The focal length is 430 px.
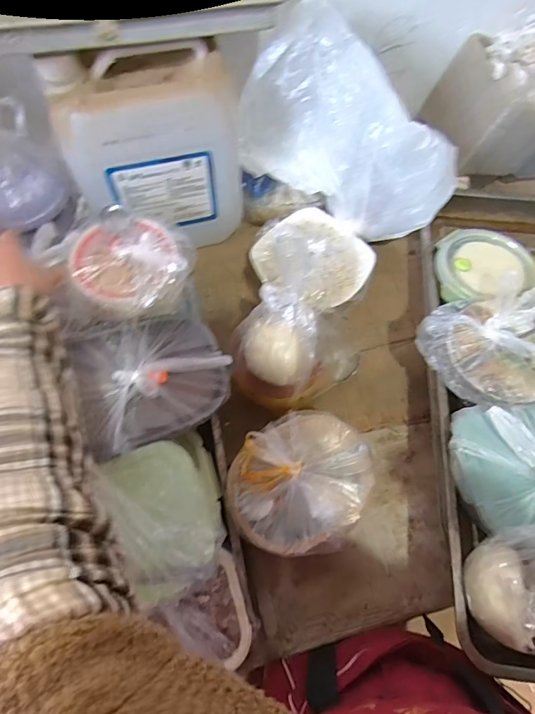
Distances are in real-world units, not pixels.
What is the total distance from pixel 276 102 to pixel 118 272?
318 mm

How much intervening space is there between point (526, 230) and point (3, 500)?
0.879 metres

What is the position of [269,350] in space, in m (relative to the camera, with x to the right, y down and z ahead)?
(0.003, -0.008, 0.530)

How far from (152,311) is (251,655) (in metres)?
0.403

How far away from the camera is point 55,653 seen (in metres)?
0.179

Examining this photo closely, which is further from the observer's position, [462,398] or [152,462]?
[462,398]

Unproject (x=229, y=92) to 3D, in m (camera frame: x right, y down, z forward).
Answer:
(-0.045, -0.317, 0.516)

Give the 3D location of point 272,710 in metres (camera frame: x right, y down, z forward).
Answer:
(0.003, 0.183, 0.223)

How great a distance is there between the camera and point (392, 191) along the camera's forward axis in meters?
0.617

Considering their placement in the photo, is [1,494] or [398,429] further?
[398,429]

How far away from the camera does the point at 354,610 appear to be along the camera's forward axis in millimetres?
527

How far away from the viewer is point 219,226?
2.195 ft

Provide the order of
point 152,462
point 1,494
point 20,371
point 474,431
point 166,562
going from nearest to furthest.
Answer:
point 1,494 < point 20,371 < point 166,562 < point 152,462 < point 474,431

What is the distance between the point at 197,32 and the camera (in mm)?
485

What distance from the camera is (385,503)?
0.582 m

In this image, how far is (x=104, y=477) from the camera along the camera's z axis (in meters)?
0.446

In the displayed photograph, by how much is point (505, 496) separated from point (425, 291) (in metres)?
0.345

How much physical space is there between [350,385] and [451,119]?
0.511 m

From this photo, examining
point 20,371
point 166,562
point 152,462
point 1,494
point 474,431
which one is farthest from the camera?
point 474,431

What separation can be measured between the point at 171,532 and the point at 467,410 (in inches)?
14.44

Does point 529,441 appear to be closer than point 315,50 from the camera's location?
Yes

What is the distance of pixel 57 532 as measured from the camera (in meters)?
0.233

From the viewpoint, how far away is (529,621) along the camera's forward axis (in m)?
0.397
